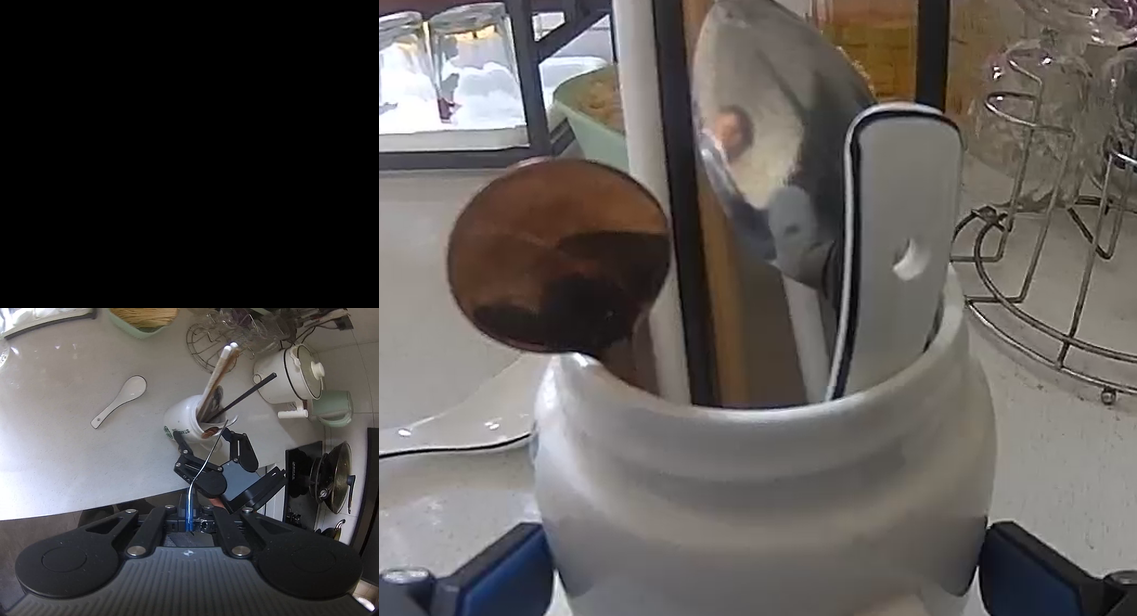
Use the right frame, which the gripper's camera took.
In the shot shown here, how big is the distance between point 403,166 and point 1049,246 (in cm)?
39.7

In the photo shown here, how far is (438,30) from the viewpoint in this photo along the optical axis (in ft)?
1.577

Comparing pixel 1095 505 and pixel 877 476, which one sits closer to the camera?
pixel 877 476

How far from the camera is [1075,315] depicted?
0.325m

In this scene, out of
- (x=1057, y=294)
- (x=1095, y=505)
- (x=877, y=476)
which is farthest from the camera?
(x=1057, y=294)

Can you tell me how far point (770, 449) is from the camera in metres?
0.098

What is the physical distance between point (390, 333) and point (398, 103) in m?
0.264

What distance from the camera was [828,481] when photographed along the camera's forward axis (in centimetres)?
10.1

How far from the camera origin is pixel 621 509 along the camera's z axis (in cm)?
10.4

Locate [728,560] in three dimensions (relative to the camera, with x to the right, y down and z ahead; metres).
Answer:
(-0.004, 0.033, 0.100)

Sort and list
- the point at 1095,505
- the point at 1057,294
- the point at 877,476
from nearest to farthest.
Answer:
the point at 877,476 → the point at 1095,505 → the point at 1057,294

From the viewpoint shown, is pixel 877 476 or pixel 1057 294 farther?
pixel 1057 294

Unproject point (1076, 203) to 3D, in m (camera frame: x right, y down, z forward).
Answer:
(0.167, -0.056, 0.397)

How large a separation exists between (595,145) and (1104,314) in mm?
251

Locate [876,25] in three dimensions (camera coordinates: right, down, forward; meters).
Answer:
(0.069, -0.165, 0.442)

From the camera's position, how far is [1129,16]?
0.975 feet

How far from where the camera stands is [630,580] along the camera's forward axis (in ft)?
0.349

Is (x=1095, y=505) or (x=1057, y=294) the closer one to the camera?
(x=1095, y=505)

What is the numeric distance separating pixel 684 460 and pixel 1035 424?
213mm

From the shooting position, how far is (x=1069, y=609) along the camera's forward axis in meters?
0.091

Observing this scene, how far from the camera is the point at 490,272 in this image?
10.5cm

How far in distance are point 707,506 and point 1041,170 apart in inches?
13.24

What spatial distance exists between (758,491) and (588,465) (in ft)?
0.080
